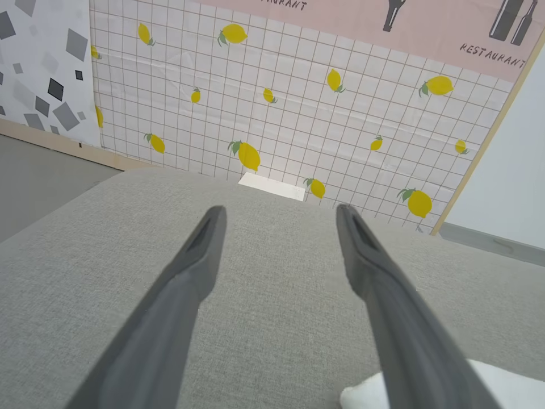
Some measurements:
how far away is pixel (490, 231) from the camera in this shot Estimated at 1.123 m.
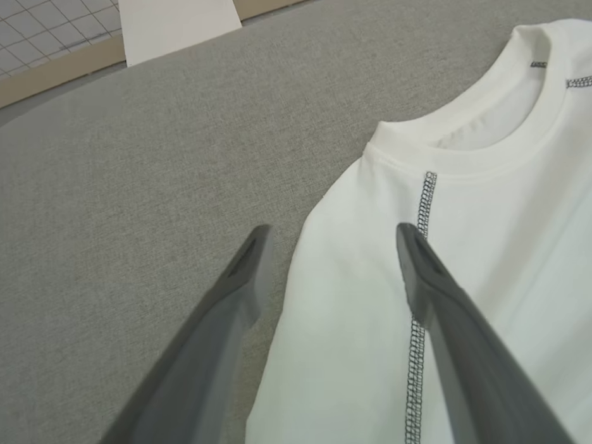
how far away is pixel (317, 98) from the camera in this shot Estimated at 0.223 m.
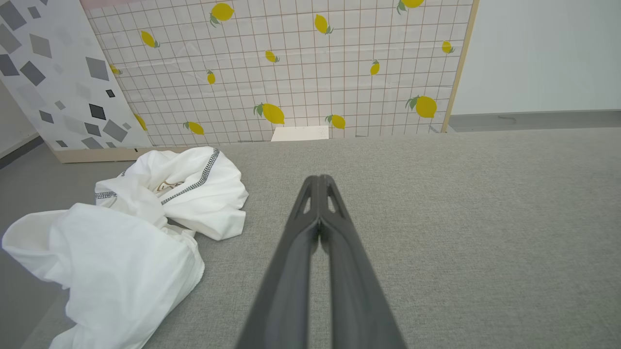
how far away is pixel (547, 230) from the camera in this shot Estimated at 0.240 m.
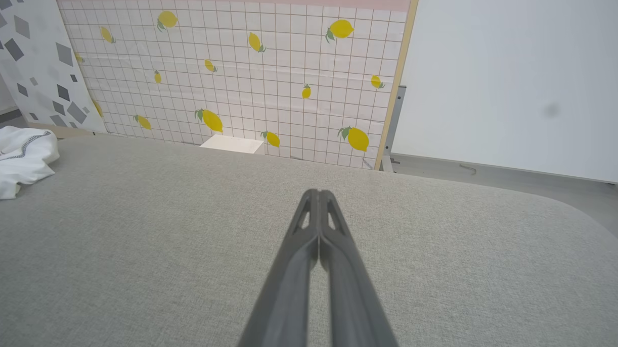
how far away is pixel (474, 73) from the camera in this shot Estimated at 0.913 m.
